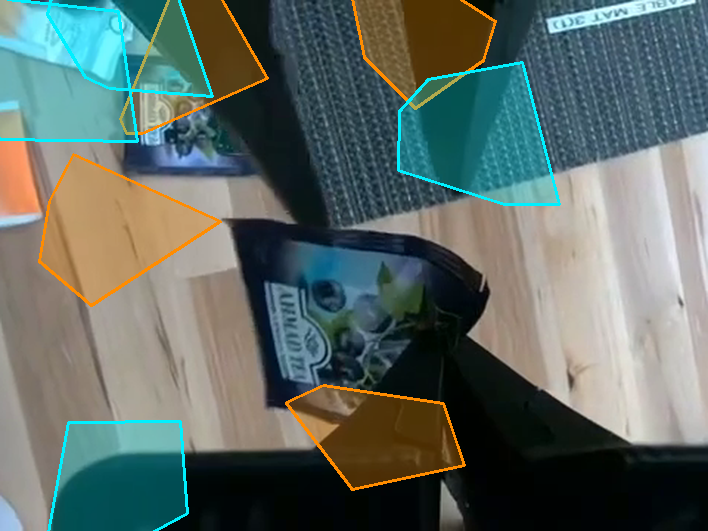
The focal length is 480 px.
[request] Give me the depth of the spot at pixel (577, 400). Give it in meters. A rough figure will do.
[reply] about 0.29 m
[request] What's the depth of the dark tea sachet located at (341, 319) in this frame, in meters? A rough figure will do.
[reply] about 0.11 m
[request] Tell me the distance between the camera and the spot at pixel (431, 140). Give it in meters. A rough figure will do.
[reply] about 0.13 m
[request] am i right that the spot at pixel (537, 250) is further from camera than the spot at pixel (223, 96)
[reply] yes
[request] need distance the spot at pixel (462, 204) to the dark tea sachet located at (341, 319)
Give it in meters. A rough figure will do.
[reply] about 0.19 m
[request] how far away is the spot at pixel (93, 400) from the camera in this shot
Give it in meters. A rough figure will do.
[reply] about 0.27 m
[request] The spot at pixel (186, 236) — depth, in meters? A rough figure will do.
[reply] about 0.27 m
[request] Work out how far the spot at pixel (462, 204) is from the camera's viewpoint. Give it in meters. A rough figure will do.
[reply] about 0.28 m
